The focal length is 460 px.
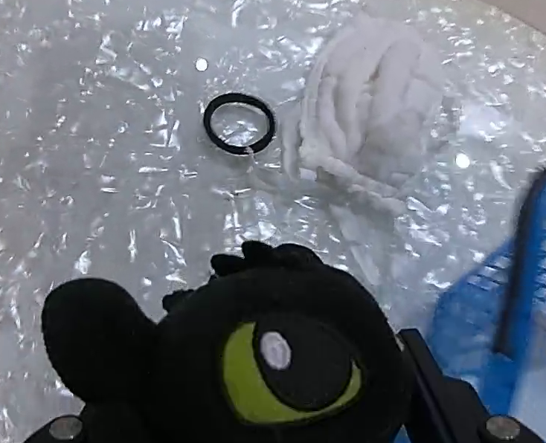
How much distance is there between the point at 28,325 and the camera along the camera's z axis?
0.765 feet

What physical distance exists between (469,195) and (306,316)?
24.5 centimetres

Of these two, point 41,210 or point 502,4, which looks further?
point 502,4

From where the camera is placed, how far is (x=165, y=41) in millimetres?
311

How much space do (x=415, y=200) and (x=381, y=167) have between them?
0.118 feet

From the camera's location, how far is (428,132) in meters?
0.298

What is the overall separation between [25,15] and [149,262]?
0.794ft

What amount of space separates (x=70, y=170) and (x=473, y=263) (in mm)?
265

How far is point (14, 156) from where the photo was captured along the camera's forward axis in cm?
26.8

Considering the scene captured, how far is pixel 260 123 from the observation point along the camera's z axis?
0.294 metres

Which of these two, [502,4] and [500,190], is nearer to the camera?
[500,190]

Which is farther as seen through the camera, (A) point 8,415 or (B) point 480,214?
(B) point 480,214

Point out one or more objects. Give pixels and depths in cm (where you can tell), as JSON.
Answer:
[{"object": "pearly white table", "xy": [104, 28], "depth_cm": 31.0}, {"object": "black hair tie", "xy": [239, 121]}, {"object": "black dragon plush", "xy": [275, 377], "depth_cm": 8.0}, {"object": "white knitted hat", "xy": [372, 95], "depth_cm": 28.2}]

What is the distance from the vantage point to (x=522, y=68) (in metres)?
0.345

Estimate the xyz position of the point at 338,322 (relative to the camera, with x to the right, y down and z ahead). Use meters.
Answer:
(0.013, 0.020, 0.089)

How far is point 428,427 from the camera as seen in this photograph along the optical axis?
83 mm

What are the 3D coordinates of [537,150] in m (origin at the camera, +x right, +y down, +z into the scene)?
(0.208, -0.056, 0.315)

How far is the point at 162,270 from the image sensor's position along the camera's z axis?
0.254 meters
